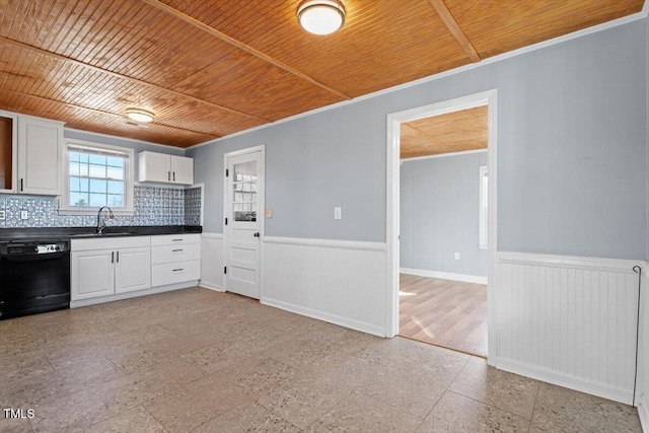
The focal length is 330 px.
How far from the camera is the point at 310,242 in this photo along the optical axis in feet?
12.4

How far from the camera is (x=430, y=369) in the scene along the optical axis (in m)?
2.46

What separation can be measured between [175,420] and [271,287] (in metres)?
2.39

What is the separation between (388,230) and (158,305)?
3.08 m

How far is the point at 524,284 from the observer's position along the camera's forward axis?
7.84 feet

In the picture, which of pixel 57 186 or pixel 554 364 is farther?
pixel 57 186

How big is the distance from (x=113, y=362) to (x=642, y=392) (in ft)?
11.7

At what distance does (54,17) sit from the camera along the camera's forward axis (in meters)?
2.02

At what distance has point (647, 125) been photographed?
6.43 feet

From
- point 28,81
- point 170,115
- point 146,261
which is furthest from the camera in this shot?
point 146,261

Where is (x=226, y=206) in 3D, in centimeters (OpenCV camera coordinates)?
(-148, -15, 497)

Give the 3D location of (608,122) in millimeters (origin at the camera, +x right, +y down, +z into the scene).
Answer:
(1822, -604, 2104)

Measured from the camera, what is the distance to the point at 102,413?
6.23 feet

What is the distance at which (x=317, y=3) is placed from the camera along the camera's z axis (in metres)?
1.81

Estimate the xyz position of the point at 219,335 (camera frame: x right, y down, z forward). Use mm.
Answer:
(-1005, 1136, 3145)

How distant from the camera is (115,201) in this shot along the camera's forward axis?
504 cm

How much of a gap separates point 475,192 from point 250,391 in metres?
5.00

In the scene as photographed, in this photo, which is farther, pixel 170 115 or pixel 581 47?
pixel 170 115

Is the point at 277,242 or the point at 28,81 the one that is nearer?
the point at 28,81

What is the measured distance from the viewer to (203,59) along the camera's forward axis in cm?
255

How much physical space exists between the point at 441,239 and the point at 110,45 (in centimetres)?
549

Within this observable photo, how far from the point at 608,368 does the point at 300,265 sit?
278cm

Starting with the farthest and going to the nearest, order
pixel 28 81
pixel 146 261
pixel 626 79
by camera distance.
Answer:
pixel 146 261 > pixel 28 81 > pixel 626 79
